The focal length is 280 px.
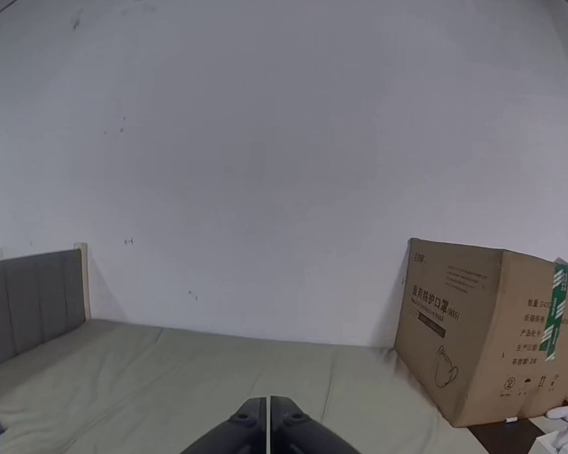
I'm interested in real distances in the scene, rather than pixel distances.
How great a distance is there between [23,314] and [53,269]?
24.8 centimetres

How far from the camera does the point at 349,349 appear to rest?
1.094 meters

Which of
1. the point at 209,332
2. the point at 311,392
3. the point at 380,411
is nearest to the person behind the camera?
the point at 380,411

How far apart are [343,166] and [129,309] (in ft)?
3.843

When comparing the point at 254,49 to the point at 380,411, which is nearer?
the point at 380,411

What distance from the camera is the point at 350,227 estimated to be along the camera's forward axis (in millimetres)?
1161

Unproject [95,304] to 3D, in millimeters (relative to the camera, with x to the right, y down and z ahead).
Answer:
(-953, 351, 1169)

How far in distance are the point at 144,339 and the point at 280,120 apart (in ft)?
3.519

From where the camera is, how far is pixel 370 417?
1.993 ft

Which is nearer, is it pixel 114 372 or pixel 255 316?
pixel 114 372

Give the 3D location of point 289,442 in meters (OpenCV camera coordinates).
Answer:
(0.002, 0.062, 0.065)

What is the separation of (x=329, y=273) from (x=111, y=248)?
3.340 ft

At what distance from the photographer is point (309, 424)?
0.238 ft

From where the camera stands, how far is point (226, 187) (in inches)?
46.16

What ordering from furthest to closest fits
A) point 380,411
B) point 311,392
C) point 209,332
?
point 209,332
point 311,392
point 380,411

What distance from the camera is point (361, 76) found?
3.798ft

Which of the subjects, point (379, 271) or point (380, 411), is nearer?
point (380, 411)

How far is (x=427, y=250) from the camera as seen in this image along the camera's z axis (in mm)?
988

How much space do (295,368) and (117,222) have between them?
1027 millimetres

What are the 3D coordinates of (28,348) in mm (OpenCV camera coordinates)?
(-980, 407, 696)

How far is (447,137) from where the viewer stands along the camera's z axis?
3.744ft

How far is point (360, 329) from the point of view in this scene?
1.154 meters

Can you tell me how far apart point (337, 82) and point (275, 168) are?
1.596 ft
